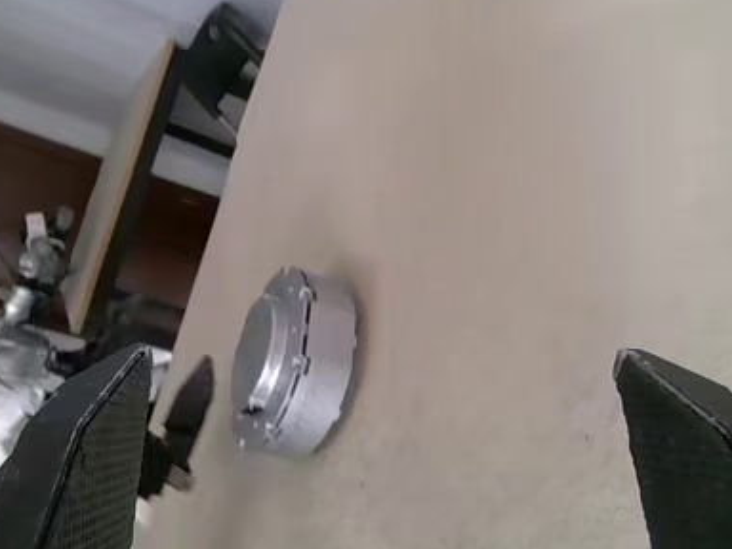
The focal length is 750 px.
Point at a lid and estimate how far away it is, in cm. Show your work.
Pixel: (294, 365)
Edge pixels: (280, 452), (310, 273)
Span in the image = sqrt((310 - 280)^2 + (452 - 273)^2) = 181 px
True span: about 9.3 cm
Depth = focal length * true span / span in the image = 750 * 9.3 / 181 = 38.5 cm
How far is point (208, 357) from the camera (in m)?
0.65
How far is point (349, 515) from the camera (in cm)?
34.3
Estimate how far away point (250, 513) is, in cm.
44.4
